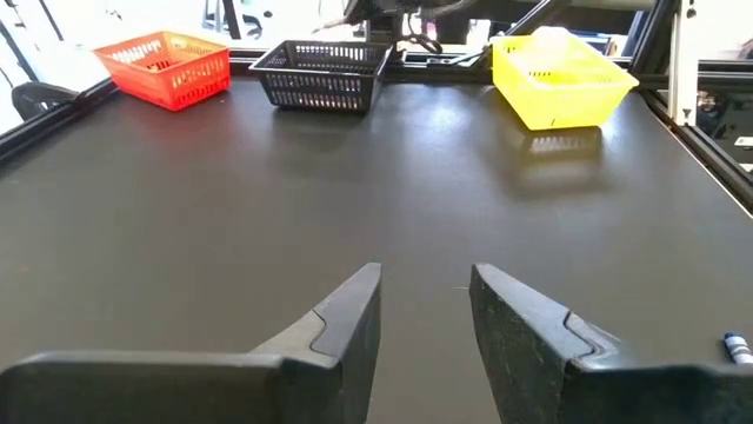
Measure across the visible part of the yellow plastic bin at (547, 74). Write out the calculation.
Physical span ≈ 14.7 cm
Opposite edges: (494, 82), (627, 73)
Apparent span = √((627 - 494)² + (82 - 73)²) = 133 px
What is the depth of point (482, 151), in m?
0.397
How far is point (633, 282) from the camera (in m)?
0.263
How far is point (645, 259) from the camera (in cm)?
27.9
